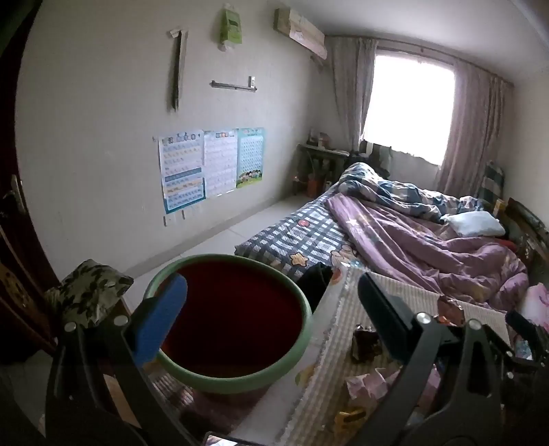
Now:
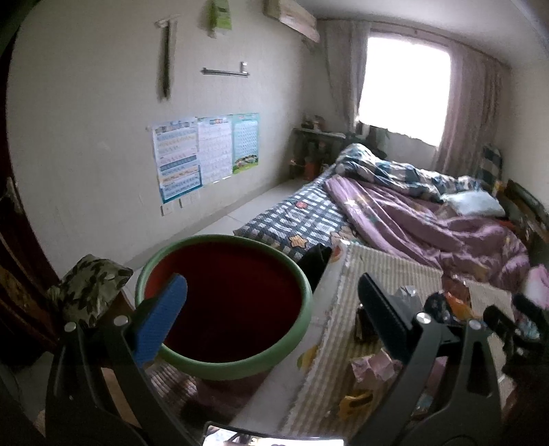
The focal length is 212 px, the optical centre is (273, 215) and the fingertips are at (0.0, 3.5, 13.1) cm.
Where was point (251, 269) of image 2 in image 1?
[252, 287]
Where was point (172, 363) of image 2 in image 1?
[171, 373]
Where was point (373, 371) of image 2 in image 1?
[366, 390]
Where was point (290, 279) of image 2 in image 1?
[290, 299]
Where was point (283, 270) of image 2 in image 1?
[283, 290]
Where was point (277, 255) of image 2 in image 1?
[277, 276]
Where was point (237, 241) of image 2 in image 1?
[240, 259]
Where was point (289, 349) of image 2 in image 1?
[289, 365]
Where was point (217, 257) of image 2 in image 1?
[219, 274]
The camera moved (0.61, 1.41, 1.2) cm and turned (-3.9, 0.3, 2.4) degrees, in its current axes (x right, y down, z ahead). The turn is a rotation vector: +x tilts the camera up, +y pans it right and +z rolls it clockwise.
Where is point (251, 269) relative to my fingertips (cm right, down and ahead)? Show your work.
Match in image 1: (252, 287)
Lens distortion: small
Corrected for the turn = (252, 287) rotated by (3.9, -0.3, -2.4) degrees = (254, 272)
Parallax in x = 254 - 251 = 3 px, too small to triangulate
Depth ≈ 36.8 cm
Right of the camera ≈ -4.0 cm
Down from the camera ≈ 9.6 cm
Offset = (right, down, depth) - fingertips = (-4.0, 9.6, 36.8) - (0.0, 3.5, 13.1) = (-4.0, 6.1, 23.7) cm
Between the fingers? no
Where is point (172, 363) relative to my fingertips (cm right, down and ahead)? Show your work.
Match in image 1: (171, 373)
Lens distortion: too large to triangulate
Depth ≈ 16.6 cm
Right of the camera ≈ -10.8 cm
Down from the camera ≈ 16.0 cm
Offset = (right, down, depth) - fingertips = (-10.8, 16.0, 16.6) - (0.0, 3.5, 13.1) = (-10.8, 12.5, 3.5) cm
Between the fingers? no
